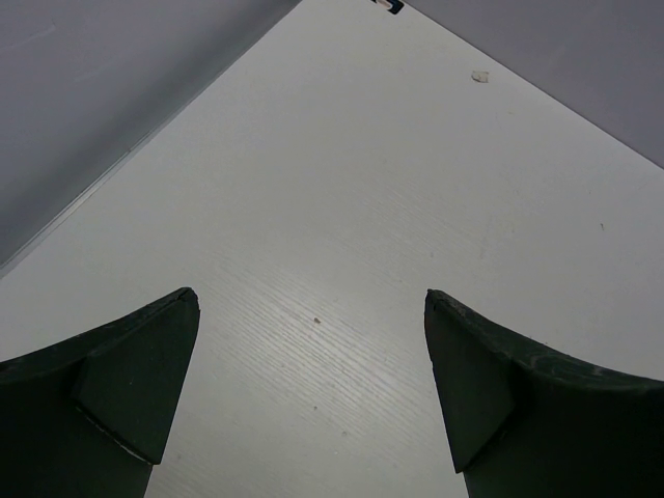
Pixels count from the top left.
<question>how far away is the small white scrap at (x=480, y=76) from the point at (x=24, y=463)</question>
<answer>65.5 centimeters</answer>
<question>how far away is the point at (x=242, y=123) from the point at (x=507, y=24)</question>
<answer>40.3 centimeters</answer>
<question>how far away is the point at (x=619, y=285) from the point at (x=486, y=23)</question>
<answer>40.0 centimeters</answer>
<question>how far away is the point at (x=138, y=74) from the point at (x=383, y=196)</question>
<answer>29.4 centimeters</answer>
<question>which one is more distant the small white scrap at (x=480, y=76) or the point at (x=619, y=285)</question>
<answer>the small white scrap at (x=480, y=76)</answer>
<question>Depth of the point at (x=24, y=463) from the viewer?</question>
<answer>6.7 centimeters</answer>
